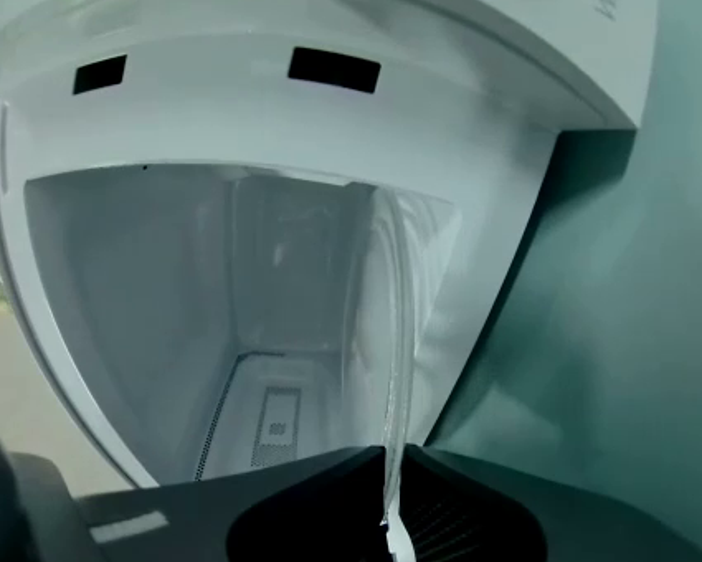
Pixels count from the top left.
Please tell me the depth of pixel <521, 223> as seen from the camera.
81 millimeters
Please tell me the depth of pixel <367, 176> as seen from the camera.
77 millimeters
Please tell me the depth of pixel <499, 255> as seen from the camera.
86 millimeters
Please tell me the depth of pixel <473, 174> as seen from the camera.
76 millimeters
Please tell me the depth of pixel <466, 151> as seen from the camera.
73 millimeters
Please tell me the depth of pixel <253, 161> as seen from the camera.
76 millimeters
